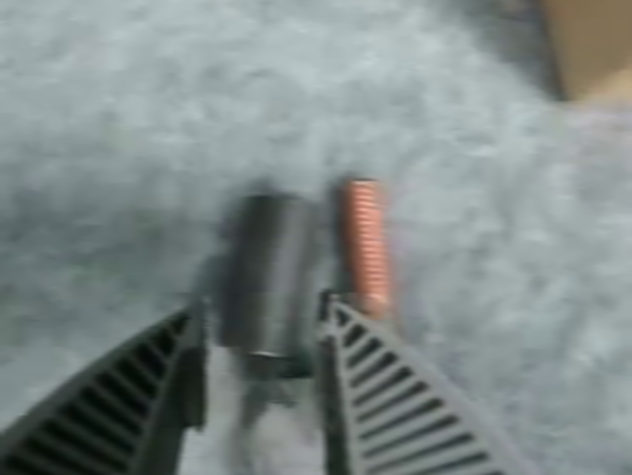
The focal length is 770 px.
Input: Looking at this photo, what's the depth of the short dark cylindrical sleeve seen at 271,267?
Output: About 166 mm
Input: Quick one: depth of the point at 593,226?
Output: About 182 mm
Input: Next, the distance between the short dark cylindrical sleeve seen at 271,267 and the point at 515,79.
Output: About 74 mm
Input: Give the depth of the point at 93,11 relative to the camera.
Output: About 186 mm
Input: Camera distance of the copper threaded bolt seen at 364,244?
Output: About 174 mm
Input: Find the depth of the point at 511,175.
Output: About 183 mm
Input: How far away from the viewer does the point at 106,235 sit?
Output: About 179 mm
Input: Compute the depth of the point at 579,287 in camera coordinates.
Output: About 180 mm
